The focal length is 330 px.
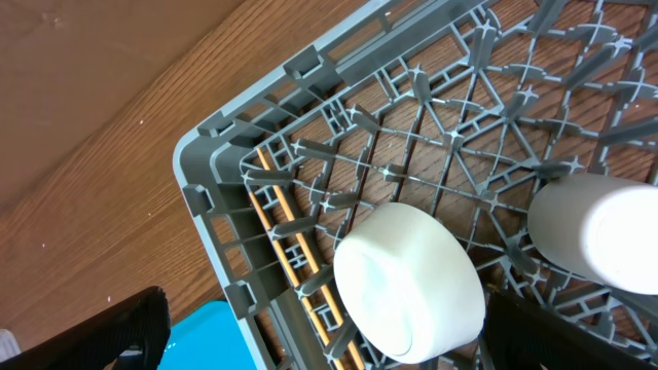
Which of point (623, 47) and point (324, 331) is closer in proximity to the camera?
point (623, 47)

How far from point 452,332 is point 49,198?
593mm

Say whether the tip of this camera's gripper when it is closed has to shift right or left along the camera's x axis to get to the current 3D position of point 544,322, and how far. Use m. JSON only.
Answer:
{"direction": "right", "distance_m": 0.047}

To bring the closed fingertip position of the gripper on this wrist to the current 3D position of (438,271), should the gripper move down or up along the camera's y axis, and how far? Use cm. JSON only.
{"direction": "down", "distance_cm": 2.0}

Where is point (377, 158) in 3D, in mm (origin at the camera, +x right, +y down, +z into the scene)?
(51, -25, 330)

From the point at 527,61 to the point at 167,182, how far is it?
0.418 m

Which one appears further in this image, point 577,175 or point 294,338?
point 294,338

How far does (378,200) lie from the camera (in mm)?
329

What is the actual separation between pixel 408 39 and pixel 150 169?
13.99 inches

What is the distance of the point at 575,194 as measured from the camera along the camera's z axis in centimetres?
20.3

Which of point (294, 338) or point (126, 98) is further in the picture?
point (126, 98)

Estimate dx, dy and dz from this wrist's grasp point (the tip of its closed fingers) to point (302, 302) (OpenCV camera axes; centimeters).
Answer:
(-2.3, 8.6, 24.4)

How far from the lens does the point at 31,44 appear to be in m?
0.318

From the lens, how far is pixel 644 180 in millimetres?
254

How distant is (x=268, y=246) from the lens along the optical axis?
0.358m

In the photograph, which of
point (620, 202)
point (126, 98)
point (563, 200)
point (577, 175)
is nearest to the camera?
point (620, 202)

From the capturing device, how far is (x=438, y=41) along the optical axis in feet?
1.004

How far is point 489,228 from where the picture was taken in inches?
11.44

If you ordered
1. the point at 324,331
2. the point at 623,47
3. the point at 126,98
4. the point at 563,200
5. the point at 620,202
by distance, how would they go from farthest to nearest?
the point at 126,98 > the point at 324,331 > the point at 623,47 > the point at 563,200 > the point at 620,202

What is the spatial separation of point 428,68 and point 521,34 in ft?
0.261

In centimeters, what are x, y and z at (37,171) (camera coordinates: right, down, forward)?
(-43.7, -1.9, 50.0)

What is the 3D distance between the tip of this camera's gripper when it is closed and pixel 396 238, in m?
0.133

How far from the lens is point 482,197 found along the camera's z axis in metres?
0.287

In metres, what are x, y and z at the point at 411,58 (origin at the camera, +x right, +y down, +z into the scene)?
(0.081, -0.119, 0.315)

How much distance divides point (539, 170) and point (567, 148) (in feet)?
0.109

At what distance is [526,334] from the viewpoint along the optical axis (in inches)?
2.97

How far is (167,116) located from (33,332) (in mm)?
424
